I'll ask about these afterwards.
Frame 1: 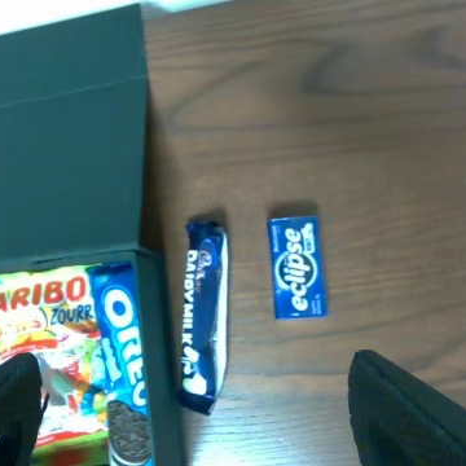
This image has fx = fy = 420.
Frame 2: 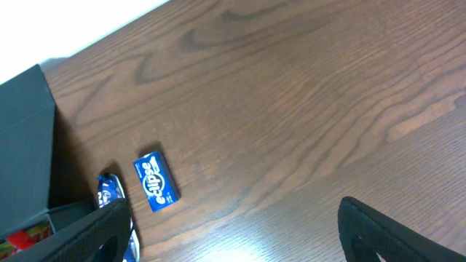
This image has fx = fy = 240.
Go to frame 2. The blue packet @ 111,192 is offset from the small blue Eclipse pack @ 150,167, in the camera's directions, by 6 centimeters to the left, 4 centimeters down and 0 centimeters forward.
